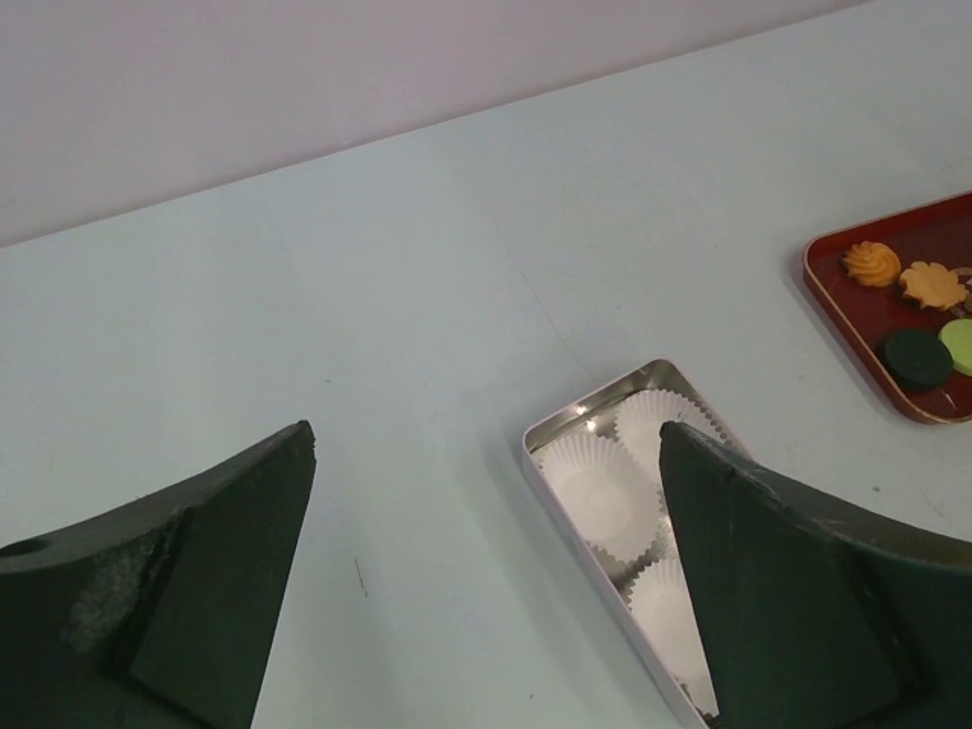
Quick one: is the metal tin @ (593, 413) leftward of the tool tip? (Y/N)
N.
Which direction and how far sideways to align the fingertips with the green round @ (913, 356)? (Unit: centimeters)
Right 29.8 centimeters.
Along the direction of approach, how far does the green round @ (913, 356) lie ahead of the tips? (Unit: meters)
0.186 meters.
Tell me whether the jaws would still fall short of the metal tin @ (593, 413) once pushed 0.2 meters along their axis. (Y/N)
N.
